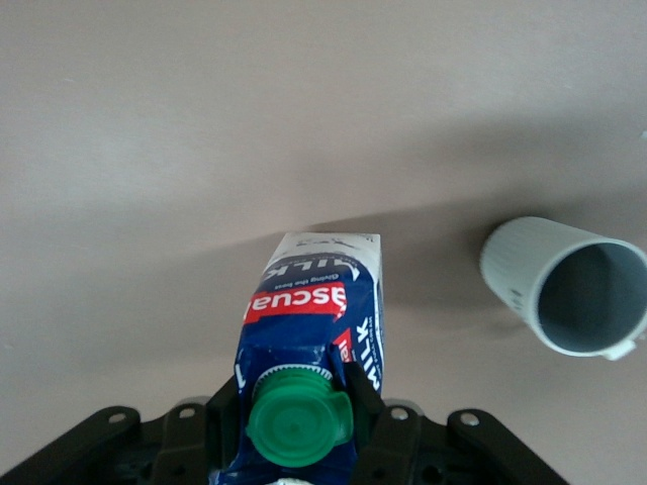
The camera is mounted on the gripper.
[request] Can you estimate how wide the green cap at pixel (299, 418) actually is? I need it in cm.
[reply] 3.1 cm
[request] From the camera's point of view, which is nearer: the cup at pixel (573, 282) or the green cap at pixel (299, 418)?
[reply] the green cap
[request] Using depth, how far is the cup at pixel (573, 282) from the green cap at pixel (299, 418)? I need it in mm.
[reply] 295 mm
